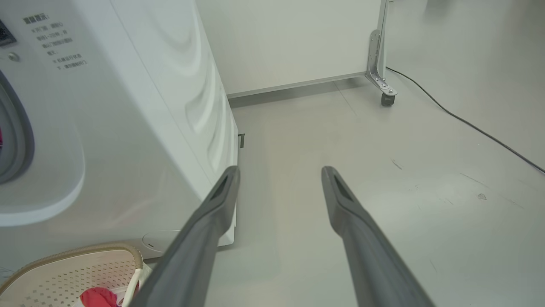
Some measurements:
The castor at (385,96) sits 74.1 cm from the camera.
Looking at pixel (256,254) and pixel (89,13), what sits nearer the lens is pixel (89,13).
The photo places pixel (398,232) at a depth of 43.3 cm.
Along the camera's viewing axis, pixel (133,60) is 21.9 cm out.
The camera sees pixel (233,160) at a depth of 62.1 cm.
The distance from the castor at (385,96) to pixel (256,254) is 69.2 cm.
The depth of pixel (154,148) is 25.1 cm.
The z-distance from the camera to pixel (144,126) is 23.1 cm.
